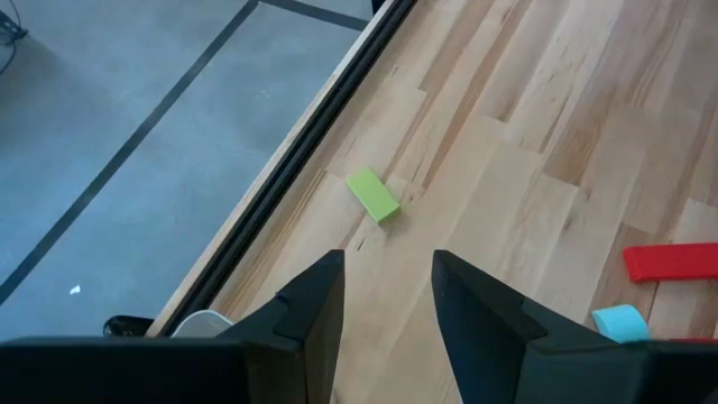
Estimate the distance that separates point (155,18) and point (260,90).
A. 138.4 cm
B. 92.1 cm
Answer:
B
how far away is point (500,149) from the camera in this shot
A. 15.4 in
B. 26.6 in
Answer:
A
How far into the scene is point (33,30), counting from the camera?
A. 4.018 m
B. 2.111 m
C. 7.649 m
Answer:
B
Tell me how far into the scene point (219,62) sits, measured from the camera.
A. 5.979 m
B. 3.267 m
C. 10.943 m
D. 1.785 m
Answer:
D
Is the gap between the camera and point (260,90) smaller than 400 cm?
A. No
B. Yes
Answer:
B
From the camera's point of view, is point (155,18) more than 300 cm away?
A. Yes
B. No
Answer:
B
